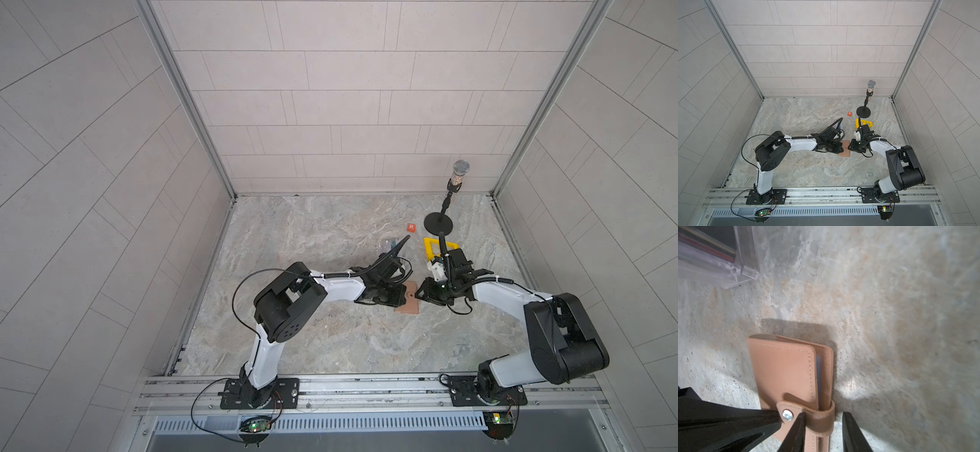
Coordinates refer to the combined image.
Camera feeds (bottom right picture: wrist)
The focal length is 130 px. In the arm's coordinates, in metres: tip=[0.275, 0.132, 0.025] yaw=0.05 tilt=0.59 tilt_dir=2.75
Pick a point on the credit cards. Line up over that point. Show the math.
Credit cards: pixel (708, 245)
Spot straight below the gripper: (822, 420)
Gap right in the image ≈ -0.058 m
Gap up in the image ≈ 0.108 m
Image right, in the arm's axes = (cos(yaw), sin(yaw)) = (cos(0.05), sin(0.05)) = (0.999, 0.050)
Image up, in the arm's axes = (-sin(yaw), cos(yaw)) = (-0.050, 0.999)
Move = gap right · image right + gap up · image up = -0.058 · (0.999, 0.050) + 0.108 · (-0.050, 0.999) = (-0.063, 0.105) m
Goal = tip + move = (0.275, 0.132) + (-0.063, 0.105) = (0.212, 0.237) m
Length of the move = √((-0.063)² + 0.105²) = 0.122 m
Lined up to begin with (within 0.02 m)? 0.122 ≥ 0.02, so no
